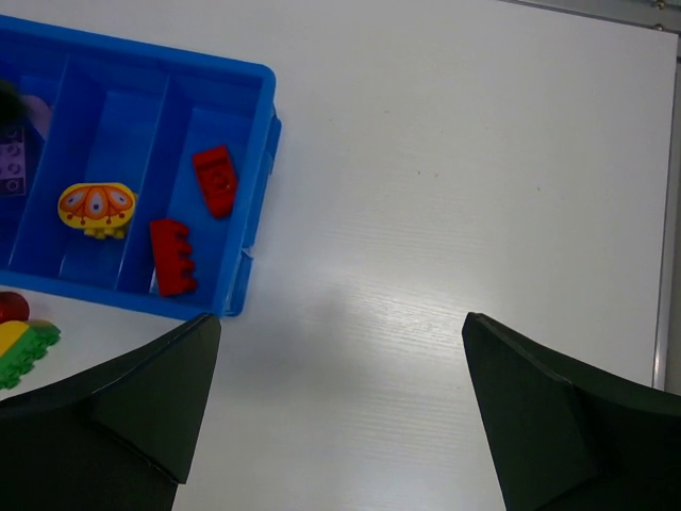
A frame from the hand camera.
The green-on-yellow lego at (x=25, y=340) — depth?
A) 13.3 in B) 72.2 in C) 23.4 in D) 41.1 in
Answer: A
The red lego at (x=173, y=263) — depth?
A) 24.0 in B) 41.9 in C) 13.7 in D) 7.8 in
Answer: C
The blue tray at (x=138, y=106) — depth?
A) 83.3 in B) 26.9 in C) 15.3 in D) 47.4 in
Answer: C
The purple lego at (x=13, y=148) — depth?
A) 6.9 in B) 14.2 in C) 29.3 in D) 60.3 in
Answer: B
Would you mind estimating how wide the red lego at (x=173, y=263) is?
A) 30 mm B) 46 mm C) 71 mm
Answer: A
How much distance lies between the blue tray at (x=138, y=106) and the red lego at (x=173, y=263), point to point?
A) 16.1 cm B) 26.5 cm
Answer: A
